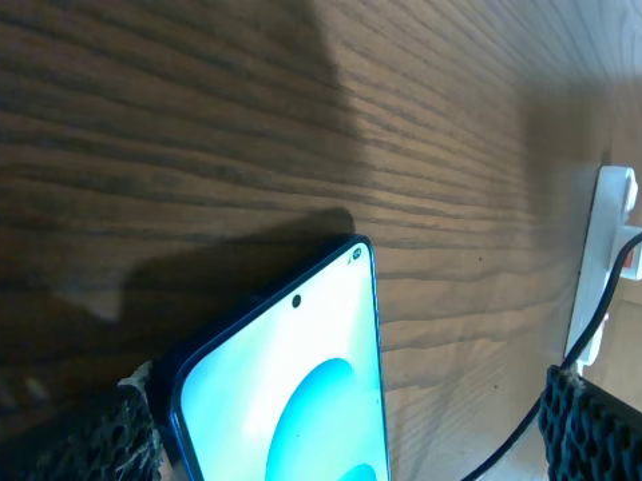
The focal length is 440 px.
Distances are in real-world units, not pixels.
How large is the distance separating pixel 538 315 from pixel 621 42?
283 millimetres

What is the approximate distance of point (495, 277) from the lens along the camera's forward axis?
0.807ft

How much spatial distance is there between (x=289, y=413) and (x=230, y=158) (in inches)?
2.57

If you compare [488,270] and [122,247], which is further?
[488,270]

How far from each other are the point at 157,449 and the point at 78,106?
0.229 feet

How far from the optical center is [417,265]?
0.578ft

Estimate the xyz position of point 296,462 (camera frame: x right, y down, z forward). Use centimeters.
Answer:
(-0.7, 6.0, 11.8)

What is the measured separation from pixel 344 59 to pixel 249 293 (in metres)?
0.071

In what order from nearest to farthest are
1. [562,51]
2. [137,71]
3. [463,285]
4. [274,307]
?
1. [137,71]
2. [274,307]
3. [463,285]
4. [562,51]

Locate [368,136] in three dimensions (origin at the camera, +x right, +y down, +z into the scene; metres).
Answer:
(0.015, -0.033, 0.138)

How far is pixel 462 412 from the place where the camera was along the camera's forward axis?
0.245 metres

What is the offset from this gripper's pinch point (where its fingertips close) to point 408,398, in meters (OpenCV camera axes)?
(0.031, 0.037, 0.097)

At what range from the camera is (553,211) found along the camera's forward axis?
31.5cm

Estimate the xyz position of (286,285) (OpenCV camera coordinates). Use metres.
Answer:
(-0.008, 0.011, 0.112)

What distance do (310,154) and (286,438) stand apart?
76 millimetres

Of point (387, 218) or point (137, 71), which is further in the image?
point (387, 218)

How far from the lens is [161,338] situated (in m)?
0.099

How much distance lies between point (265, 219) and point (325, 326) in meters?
0.034

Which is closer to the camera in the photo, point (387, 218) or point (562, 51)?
point (387, 218)

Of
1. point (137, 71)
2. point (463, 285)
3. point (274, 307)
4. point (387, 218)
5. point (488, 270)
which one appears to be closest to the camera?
point (137, 71)

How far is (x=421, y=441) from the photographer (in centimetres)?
21.1

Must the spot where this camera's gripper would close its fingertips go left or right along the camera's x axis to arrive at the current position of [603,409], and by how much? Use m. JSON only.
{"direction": "right", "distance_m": 0.042}

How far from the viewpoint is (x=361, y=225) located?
14.4 centimetres

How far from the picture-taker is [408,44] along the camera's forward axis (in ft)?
0.477

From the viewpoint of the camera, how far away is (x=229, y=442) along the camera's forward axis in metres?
0.098

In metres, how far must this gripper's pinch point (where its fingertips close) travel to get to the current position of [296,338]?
0.024

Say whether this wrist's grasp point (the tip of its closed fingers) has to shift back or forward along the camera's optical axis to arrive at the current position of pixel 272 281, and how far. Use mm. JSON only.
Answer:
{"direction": "forward", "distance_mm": 24}
